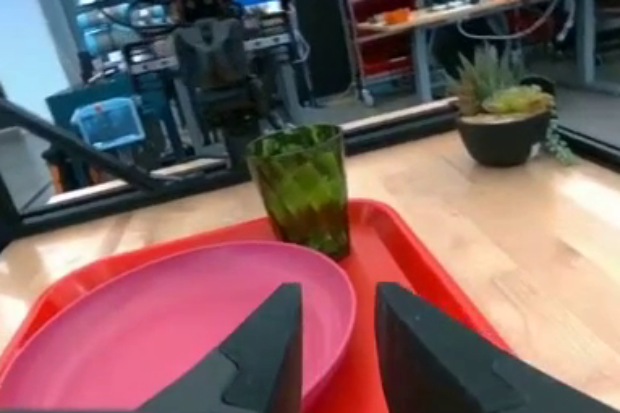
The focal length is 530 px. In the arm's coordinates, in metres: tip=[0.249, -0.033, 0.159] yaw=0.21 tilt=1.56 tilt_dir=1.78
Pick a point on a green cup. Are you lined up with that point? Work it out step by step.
Green cup: pixel (295, 156)
Going straight down, the gripper lands: below the picture
Error right in the picture ≈ -0.015 m
Error up in the picture ≈ 0.323 m
Picture right, in the arm's axes = (cos(yaw), sin(yaw)) = (cos(0.21), sin(0.21)) = (0.978, 0.208)
Picture up, in the arm's axes = (-sin(yaw), cos(yaw)) = (-0.208, 0.978)
Move = error right × picture right + error up × picture up = -0.015 × (0.978, 0.208) + 0.323 × (-0.208, 0.978) = (-0.082, 0.313) m
Target = tip + move = (0.249, -0.033) + (-0.082, 0.313) = (0.167, 0.280) m
Distance to move = √((-0.082)² + 0.313²) = 0.324 m
Lined up (within 0.02 m)? 0.324 ≥ 0.02, so no
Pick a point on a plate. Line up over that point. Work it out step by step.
Plate: pixel (130, 337)
Going straight down, the gripper lands: below the picture
Error right in the picture ≈ -0.172 m
Error up in the picture ≈ 0.257 m
Picture right, in the arm's axes = (cos(yaw), sin(yaw)) = (cos(0.21), sin(0.21)) = (0.978, 0.208)
Picture up, in the arm's axes = (-sin(yaw), cos(yaw)) = (-0.208, 0.978)
Move = error right × picture right + error up × picture up = -0.172 × (0.978, 0.208) + 0.257 × (-0.208, 0.978) = (-0.222, 0.216) m
Target = tip + move = (0.249, -0.033) + (-0.222, 0.216) = (0.027, 0.183) m
Distance to move = √((-0.222)² + 0.216²) = 0.310 m
Lined up before the move (within 0.02 m)? 0.310 ≥ 0.02, so no
